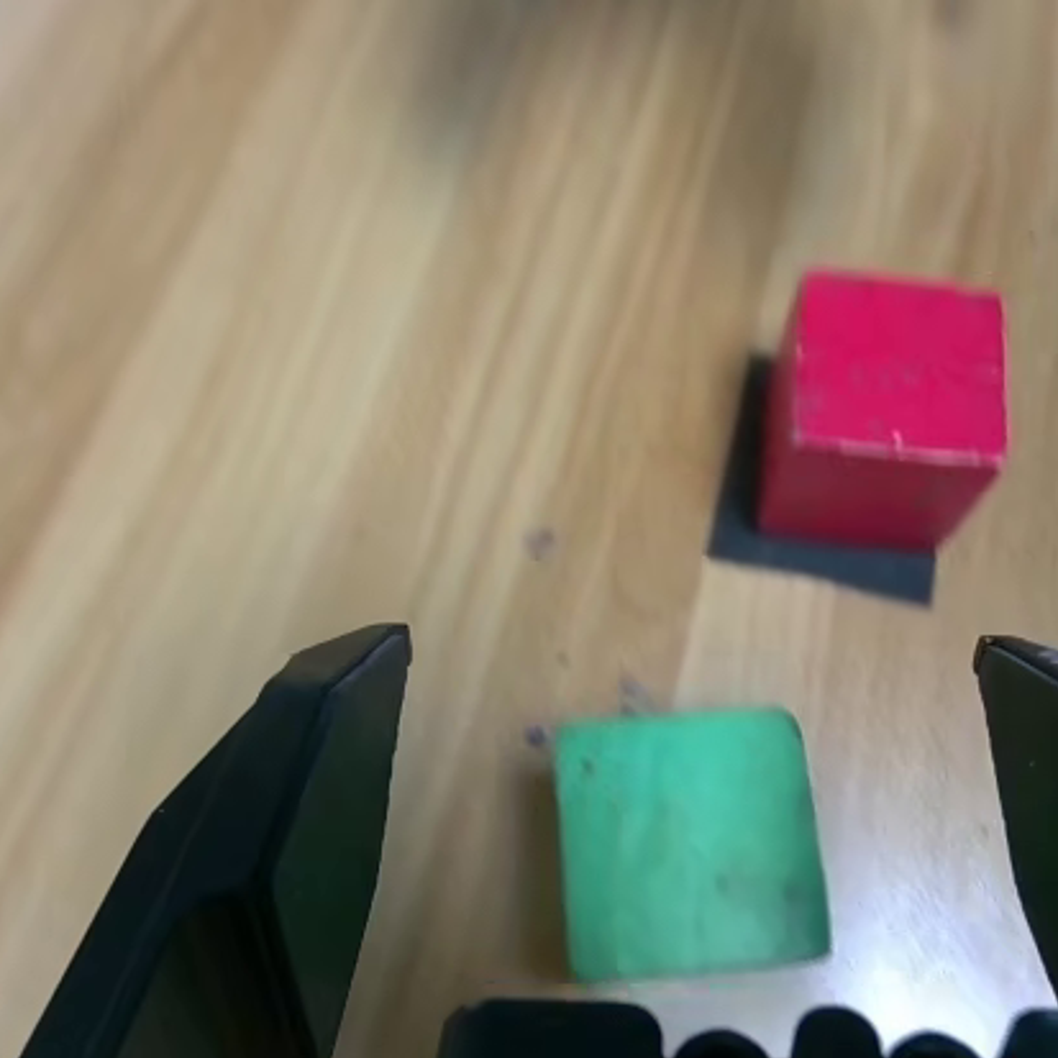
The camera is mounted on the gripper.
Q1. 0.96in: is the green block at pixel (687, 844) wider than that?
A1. Yes

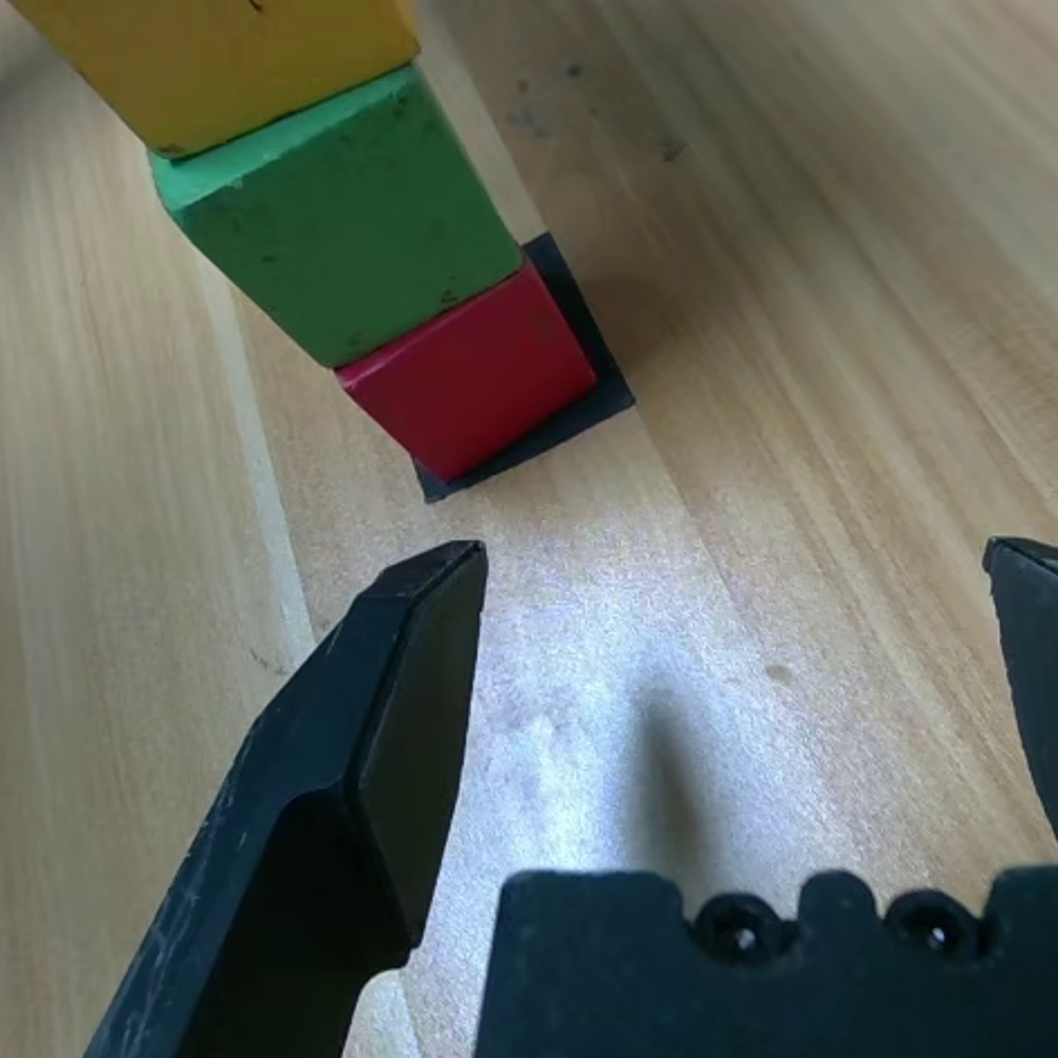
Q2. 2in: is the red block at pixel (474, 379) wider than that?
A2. No

